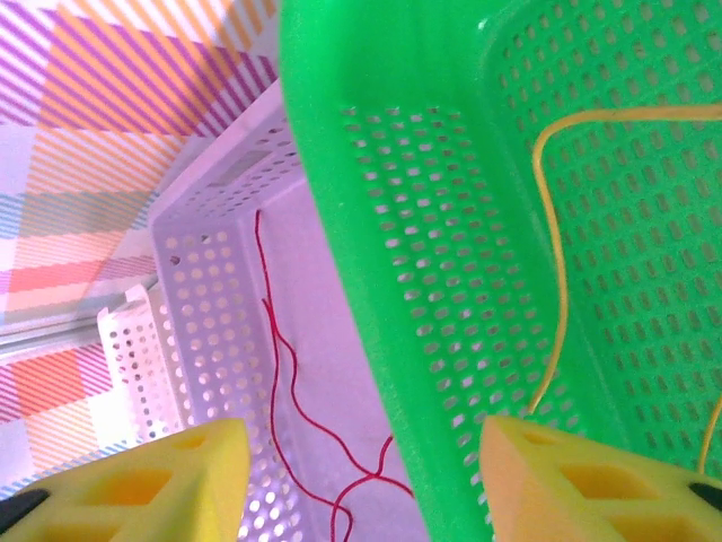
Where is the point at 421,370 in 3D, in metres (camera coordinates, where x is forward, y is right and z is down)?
(0.166, 0.024, 0.037)

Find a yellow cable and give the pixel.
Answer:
[553, 226]

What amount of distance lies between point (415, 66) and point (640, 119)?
9.4cm

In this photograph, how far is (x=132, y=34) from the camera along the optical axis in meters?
0.201

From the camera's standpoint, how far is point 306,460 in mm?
392

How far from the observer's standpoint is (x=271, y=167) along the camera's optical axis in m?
0.302

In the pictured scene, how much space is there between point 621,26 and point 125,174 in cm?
31.4

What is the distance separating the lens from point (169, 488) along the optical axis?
0.214 ft

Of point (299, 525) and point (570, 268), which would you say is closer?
point (570, 268)

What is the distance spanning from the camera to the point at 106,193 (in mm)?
342

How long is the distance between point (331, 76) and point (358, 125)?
0.88 inches

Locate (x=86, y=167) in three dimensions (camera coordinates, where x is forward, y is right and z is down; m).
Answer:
(0.297, -0.182, -0.071)

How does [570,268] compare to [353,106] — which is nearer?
[353,106]

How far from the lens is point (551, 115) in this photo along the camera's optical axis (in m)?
0.198

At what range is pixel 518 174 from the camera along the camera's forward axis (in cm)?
21.1

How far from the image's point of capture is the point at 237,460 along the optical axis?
0.087 m

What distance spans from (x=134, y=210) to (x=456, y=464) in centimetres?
34.7

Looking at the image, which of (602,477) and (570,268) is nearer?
(602,477)
